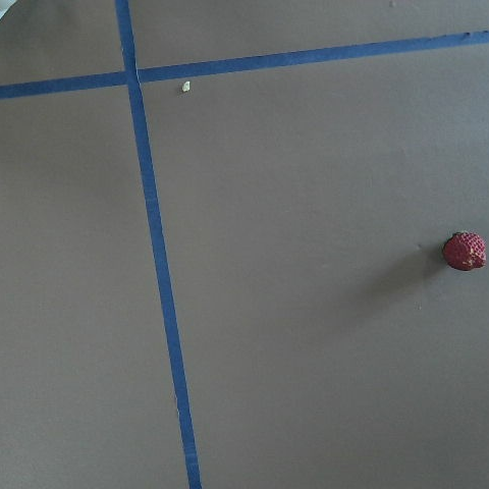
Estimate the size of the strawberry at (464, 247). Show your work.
True size ≈ 3.0 cm
Opposite edges: (464, 231), (464, 270)
Apparent size = 270 − 231 = 39 px
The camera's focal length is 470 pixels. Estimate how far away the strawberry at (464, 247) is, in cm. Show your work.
Depth = focal length × true size / apparent size = 470 × 3.0 / 39 = 36.2 cm
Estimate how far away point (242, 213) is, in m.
0.370
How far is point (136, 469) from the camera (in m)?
0.378
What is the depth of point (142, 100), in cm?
35.8
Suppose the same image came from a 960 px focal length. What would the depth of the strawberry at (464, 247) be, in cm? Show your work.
Depth = focal length × true size / apparent size = 960 × 3.0 / 39 = 73.8 cm
